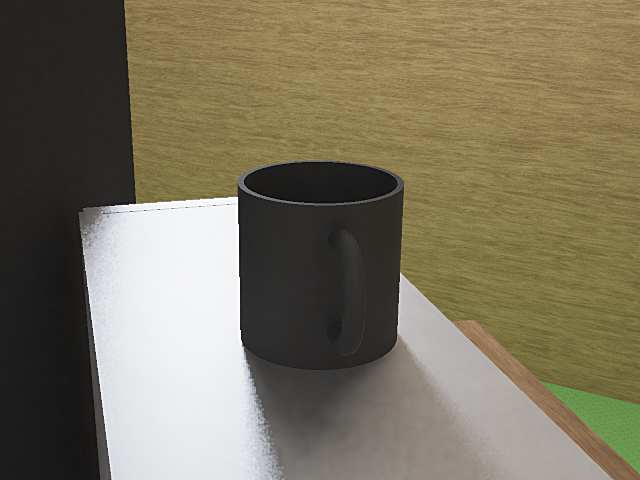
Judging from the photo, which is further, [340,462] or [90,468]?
[90,468]

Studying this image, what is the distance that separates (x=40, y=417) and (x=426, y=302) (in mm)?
316

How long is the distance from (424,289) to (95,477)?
8.011 feet

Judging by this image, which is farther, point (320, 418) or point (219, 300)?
point (219, 300)

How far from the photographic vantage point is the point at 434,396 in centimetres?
39.9

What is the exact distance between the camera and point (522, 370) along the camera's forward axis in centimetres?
112.3

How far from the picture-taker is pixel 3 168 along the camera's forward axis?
571 mm

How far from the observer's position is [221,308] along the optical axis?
0.488 m

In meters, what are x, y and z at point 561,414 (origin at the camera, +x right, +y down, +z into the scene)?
(0.279, 0.201, 1.022)

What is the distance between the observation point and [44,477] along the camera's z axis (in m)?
0.659

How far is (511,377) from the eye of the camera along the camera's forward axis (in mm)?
1105

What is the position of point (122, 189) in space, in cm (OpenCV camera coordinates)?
(-16.7, -4.3, 74.7)

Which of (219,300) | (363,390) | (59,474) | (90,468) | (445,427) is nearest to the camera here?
(445,427)

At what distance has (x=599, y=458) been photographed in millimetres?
938

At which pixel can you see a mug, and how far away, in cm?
(308,266), 40.4 cm

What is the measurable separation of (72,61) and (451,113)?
7.671ft

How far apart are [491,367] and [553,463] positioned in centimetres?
8.1

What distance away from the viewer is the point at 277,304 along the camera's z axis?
0.415 m
